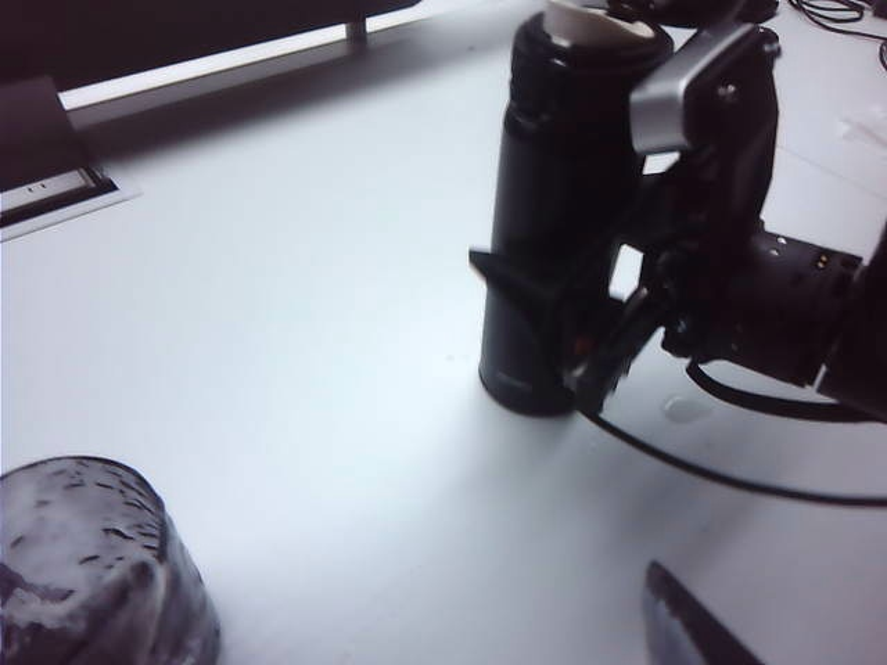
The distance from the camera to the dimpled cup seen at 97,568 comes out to two hundred millimetres.
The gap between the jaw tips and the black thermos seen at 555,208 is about one hundred ninety-four millimetres.
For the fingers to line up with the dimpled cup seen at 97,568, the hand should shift one hundred five millimetres left.
